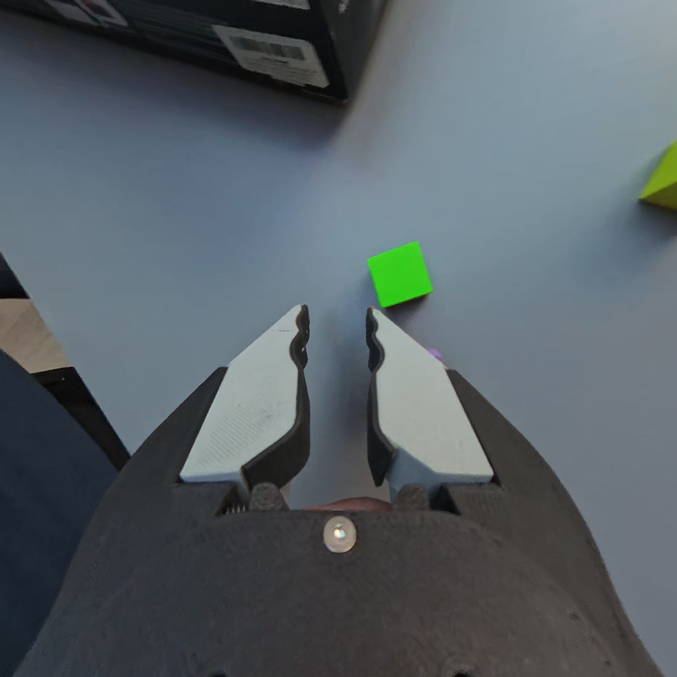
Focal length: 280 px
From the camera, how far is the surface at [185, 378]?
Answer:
0.200 metres
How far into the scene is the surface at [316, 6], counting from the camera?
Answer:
0.103 metres
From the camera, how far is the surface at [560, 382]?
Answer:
0.145 metres
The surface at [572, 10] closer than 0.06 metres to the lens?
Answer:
No
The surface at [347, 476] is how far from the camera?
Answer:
0.178 metres
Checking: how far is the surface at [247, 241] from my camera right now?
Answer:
0.178 metres
